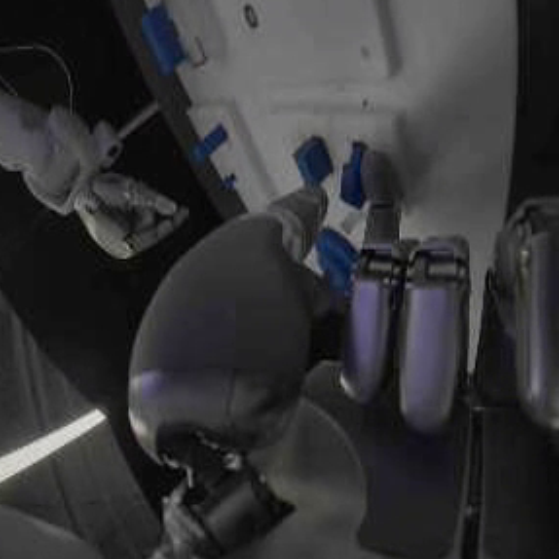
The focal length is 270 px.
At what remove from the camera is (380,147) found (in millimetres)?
118

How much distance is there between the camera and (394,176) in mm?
120

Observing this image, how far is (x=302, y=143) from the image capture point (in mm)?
169

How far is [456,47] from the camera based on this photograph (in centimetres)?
6.6

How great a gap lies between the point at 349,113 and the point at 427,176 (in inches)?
1.90

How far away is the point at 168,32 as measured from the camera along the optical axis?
210 mm

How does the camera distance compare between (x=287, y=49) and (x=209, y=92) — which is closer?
(x=287, y=49)

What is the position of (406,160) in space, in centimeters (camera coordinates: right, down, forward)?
(6.2, -4.6, 11.7)

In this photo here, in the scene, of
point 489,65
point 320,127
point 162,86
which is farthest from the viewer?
point 162,86

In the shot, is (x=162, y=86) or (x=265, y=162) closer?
(x=265, y=162)

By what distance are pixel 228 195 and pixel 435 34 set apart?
441 millimetres

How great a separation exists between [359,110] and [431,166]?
4.3 cm

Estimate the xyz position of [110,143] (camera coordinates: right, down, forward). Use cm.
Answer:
(-25.9, -14.5, 33.8)

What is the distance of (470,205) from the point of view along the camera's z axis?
10.5 cm

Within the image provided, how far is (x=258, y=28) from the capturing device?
12.8 cm

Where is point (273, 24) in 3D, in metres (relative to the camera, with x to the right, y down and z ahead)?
(-0.008, -0.108, 0.117)

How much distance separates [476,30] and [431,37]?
1.9 cm

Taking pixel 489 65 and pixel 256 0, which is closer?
pixel 489 65

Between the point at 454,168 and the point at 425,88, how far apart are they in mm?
34

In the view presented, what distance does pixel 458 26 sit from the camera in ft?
0.20

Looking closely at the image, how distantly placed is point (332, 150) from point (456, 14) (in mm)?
97

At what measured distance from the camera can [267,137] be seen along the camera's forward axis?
0.22 meters

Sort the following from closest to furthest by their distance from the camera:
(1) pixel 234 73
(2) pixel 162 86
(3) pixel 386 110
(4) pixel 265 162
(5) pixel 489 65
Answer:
(5) pixel 489 65 < (3) pixel 386 110 < (1) pixel 234 73 < (4) pixel 265 162 < (2) pixel 162 86
